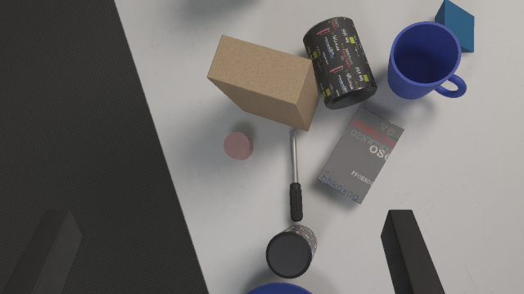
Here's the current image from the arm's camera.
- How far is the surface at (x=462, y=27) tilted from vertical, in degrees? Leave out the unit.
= 42
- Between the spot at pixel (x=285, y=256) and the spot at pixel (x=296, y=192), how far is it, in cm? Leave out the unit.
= 13.9
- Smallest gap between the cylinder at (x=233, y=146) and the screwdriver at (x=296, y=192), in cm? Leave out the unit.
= 5.5
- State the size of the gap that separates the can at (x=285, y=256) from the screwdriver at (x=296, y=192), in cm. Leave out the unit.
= 0.5
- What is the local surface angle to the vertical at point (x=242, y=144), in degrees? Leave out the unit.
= 90
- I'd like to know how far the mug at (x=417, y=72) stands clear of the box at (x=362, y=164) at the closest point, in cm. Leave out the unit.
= 4.1
